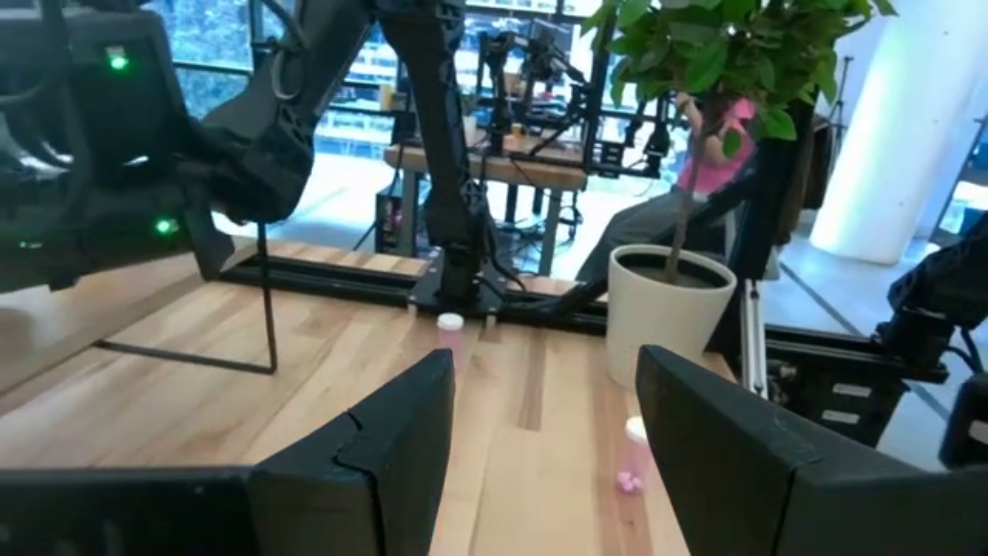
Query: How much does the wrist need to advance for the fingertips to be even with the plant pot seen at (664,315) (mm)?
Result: 369 millimeters
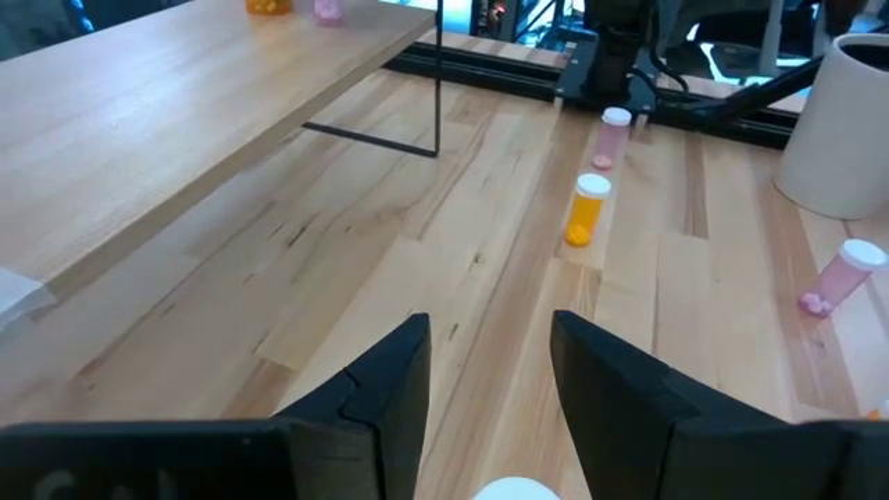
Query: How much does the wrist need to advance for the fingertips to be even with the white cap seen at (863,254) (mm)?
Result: 206 millimeters
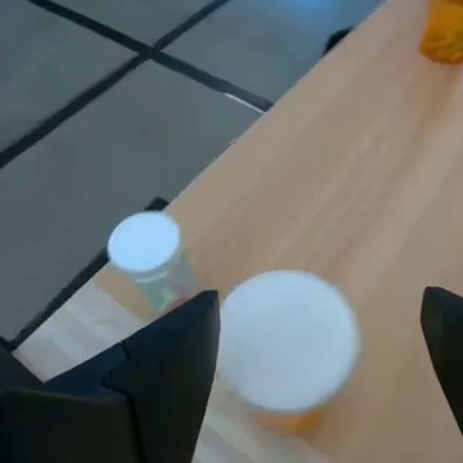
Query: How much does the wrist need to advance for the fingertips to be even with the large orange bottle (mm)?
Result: 229 millimeters
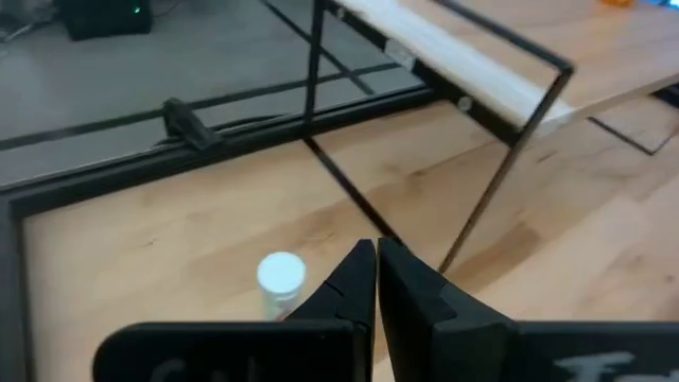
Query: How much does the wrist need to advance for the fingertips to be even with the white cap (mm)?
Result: 66 millimeters
